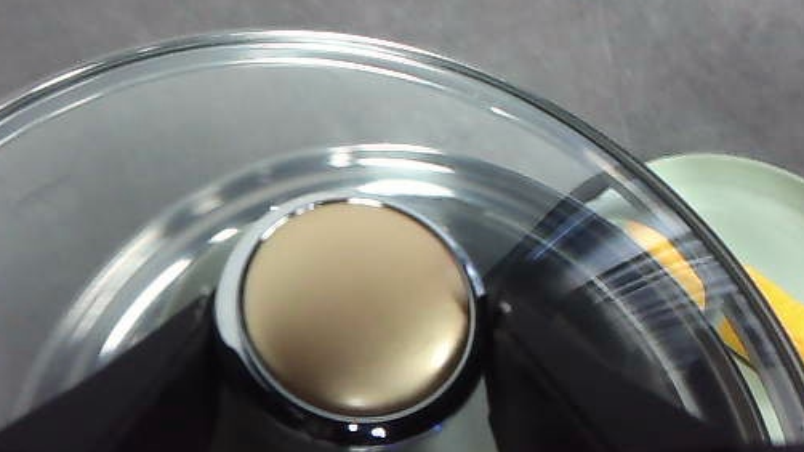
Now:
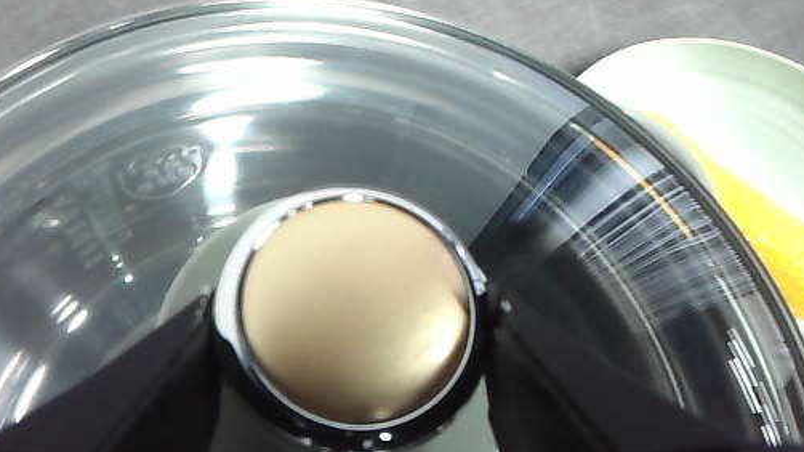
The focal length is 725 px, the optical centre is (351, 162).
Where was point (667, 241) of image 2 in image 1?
[675, 296]
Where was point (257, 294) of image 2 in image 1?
moved
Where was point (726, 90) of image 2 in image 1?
[742, 199]
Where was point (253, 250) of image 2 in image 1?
moved
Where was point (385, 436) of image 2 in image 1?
moved
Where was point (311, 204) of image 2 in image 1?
moved
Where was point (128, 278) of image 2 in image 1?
hidden
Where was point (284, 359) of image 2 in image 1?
moved
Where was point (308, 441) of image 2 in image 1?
moved
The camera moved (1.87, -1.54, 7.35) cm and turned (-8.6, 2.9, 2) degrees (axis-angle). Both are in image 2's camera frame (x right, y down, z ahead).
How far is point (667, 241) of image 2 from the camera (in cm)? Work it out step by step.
Match in image 1: (675, 296)
Lens distortion: small
Corrected for the turn = (675, 296) rotated by (8.6, -2.9, -2) degrees = (630, 174)
Shift in y = 174 − 241 = -67 px
Pixels from centre = 174 − 162 = 12 px
Depth = (focal length × move down − pixels from centre × move ahead) ÷ shift = (725 × (-1.54) − 12 × 7.35) ÷ (-67) = (-1116.5 − 88.2) ÷ (-67) = -1204.7 ÷ (-67) = 18.0 cm
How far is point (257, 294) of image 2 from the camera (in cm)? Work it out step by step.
Match in image 1: it moved, so can't triangulate
Depth ≈ 10.9 cm
